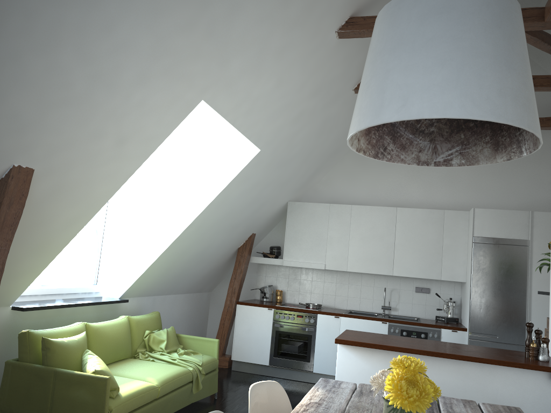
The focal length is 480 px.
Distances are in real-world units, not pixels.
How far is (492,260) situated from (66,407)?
4.73 m

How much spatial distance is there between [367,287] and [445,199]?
165 cm

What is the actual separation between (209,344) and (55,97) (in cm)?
336

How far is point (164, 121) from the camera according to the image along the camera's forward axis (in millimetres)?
3326

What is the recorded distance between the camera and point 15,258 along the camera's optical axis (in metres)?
3.25

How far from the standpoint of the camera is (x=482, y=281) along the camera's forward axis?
5661mm

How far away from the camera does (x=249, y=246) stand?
667 centimetres

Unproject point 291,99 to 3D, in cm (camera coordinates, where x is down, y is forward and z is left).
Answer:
(-101, 448, -15)

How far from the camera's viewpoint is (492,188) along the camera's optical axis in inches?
256

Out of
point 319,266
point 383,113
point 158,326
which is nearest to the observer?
point 383,113

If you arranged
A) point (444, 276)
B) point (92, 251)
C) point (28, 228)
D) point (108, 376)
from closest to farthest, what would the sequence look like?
1. point (28, 228)
2. point (108, 376)
3. point (444, 276)
4. point (92, 251)

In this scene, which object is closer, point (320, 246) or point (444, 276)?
point (444, 276)

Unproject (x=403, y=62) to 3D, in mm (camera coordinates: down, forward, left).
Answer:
(-491, 1623, -436)

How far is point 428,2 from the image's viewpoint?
1.64 metres

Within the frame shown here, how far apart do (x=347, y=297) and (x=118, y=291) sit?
10.6 ft

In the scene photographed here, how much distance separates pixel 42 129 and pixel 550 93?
254 inches

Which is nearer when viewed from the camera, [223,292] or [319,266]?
[319,266]

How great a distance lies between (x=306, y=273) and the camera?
7.01 m

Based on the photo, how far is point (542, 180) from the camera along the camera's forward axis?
6.36 m

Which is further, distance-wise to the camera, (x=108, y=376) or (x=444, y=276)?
(x=444, y=276)

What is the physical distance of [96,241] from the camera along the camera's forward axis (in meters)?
25.6

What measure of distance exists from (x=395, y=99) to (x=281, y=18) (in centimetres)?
210

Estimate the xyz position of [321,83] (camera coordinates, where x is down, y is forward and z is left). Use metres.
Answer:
(-1.21, 4.70, -0.45)
